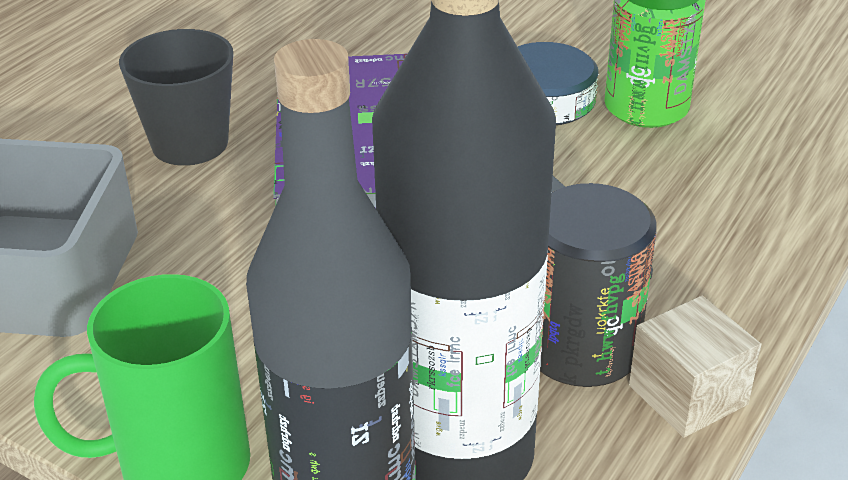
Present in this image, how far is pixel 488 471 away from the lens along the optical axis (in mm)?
678

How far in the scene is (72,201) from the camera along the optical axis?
891 millimetres

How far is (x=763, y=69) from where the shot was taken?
3.495 ft

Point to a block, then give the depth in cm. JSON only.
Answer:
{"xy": [693, 365], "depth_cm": 70.5}

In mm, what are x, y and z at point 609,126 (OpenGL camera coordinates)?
(152, 93, -997)

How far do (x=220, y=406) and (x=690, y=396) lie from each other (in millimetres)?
270

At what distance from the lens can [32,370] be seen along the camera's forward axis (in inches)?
30.81

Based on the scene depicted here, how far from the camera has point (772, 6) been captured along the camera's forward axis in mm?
1156

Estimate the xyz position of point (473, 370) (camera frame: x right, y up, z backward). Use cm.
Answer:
(2.5, -6.7, -62.6)

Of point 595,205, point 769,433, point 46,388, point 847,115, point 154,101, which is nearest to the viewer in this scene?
point 46,388

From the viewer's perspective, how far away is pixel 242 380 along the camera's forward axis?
773 mm

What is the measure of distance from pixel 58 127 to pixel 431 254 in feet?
1.75

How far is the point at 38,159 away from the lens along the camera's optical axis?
34.26 inches

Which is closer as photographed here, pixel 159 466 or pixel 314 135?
pixel 314 135

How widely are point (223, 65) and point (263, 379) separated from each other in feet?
1.32

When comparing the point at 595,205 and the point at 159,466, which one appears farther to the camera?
the point at 595,205

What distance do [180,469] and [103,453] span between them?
0.05m

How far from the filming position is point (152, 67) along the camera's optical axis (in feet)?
3.18

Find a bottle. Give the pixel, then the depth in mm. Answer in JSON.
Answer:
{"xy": [330, 295], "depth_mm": 531}
